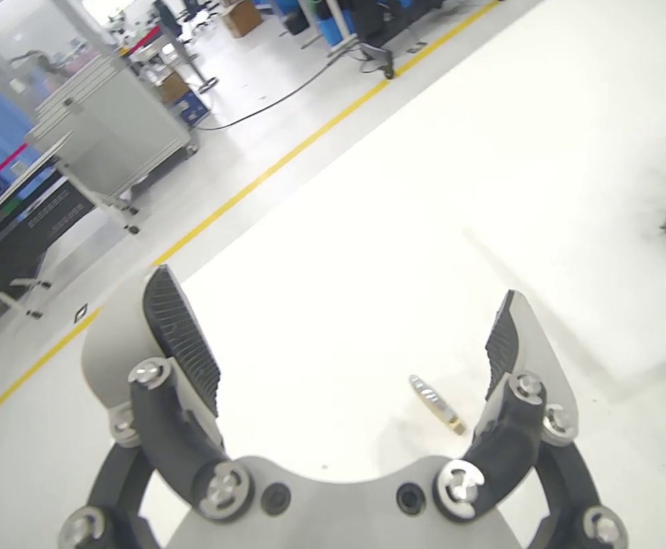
Operator: What depth would a depth sensor at the camera report for pixel (283, 451)?
Robot: 28.2 centimeters
Operator: What is the depth value of pixel (609, 118)?
Robot: 31.1 centimeters
Operator: How long would a straight line from pixel (283, 451) to pixel (609, 118) be?
Robot: 46.9 centimeters
